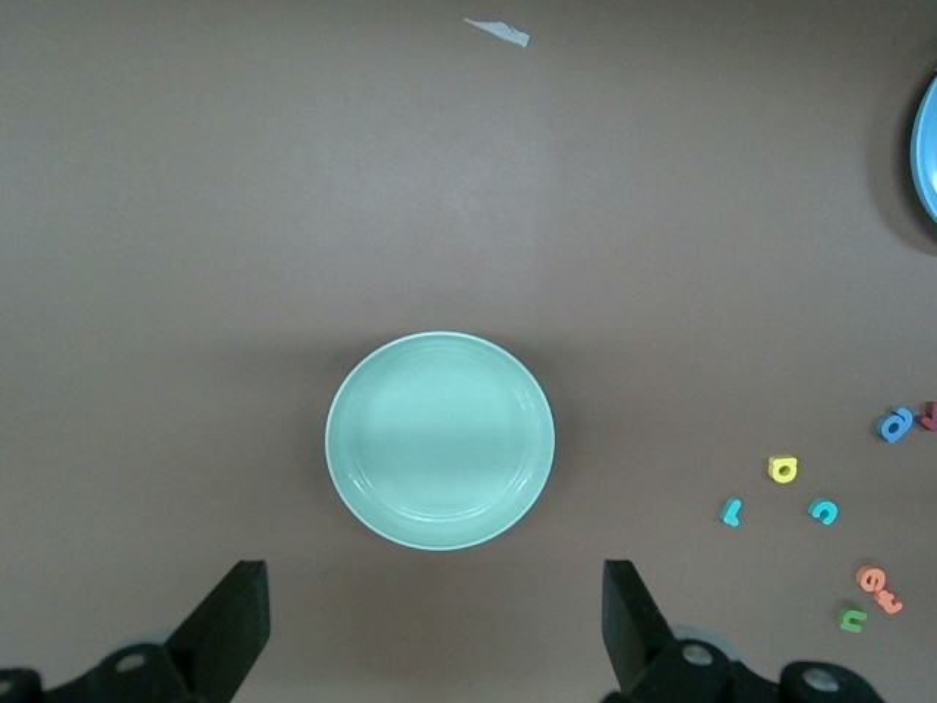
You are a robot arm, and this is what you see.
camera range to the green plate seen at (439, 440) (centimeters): 51.3
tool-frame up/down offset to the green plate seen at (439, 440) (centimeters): 4.2 down
